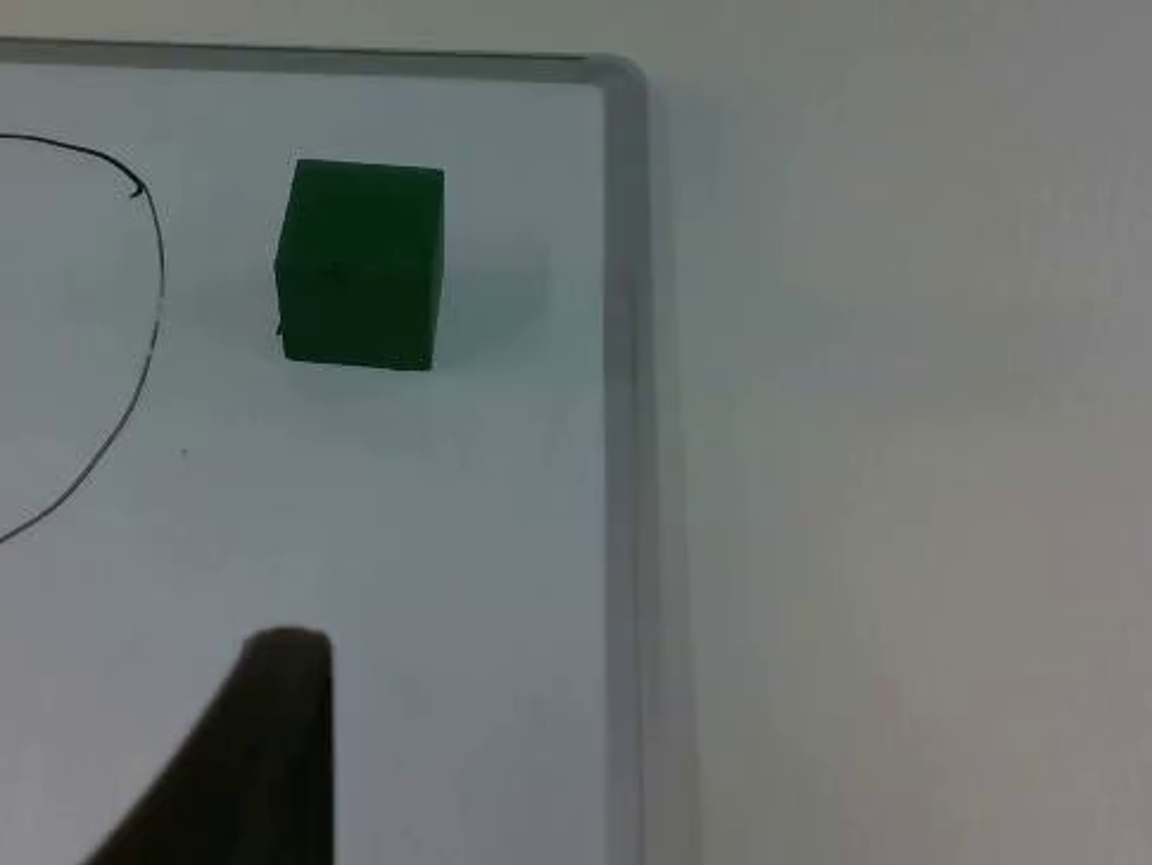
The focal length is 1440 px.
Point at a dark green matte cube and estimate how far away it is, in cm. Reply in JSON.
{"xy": [359, 248], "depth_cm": 45.2}
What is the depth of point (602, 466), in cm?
45.7
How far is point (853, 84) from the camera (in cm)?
58.1
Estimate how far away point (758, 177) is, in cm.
54.8
